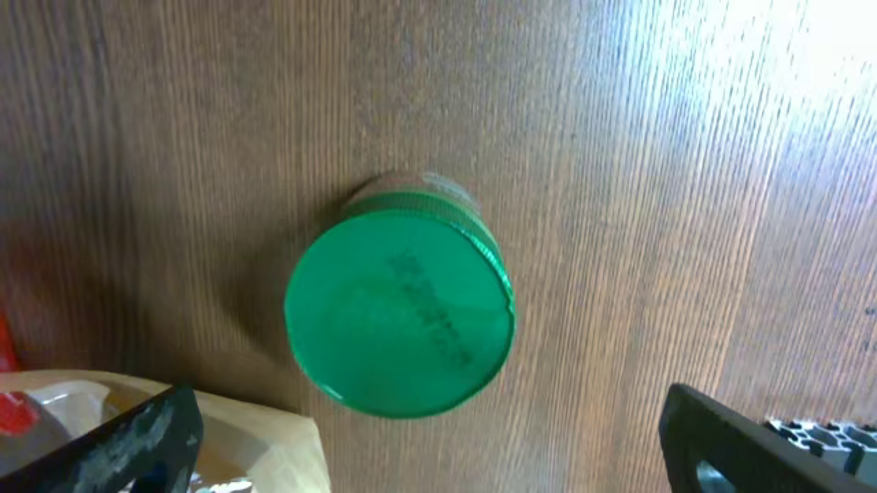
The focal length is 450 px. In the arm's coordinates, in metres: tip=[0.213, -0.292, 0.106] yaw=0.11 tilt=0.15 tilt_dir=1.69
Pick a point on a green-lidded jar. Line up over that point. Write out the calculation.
Green-lidded jar: pixel (400, 301)
Where the gripper would land: (434, 334)
Offset right in the image ~ -0.010 m
Offset up in the image ~ 0.010 m
Image right, in the arm's axes = (cos(yaw), sin(yaw)) = (cos(0.11), sin(0.11)) = (0.994, 0.110)
Image up, in the arm's axes = (-sin(yaw), cos(yaw)) = (-0.110, 0.994)
Move = offset right * image right + offset up * image up = -0.010 * (0.994, 0.110) + 0.010 * (-0.110, 0.994) = (-0.011, 0.009) m
Target = tip + move = (0.213, -0.292) + (-0.011, 0.009) = (0.202, -0.283) m
Distance to move = sqrt((-0.011)**2 + 0.009**2) = 0.014 m
Lined up to begin with (within 0.02 m)? 0.014 < 0.02, so yes
